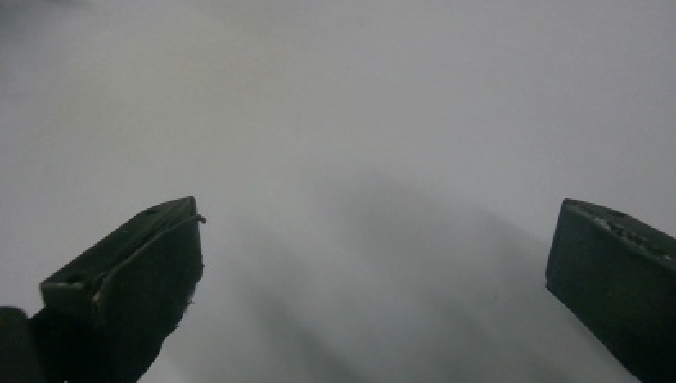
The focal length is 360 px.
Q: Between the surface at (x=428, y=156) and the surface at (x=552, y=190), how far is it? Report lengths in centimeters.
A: About 5.3 centimeters.
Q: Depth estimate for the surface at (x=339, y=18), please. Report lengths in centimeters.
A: About 24.3 centimeters.
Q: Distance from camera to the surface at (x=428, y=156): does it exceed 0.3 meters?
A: No.
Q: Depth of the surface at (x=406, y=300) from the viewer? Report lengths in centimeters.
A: About 12.9 centimeters.
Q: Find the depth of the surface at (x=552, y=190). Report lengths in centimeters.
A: About 14.8 centimeters.
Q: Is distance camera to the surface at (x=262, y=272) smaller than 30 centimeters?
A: Yes.
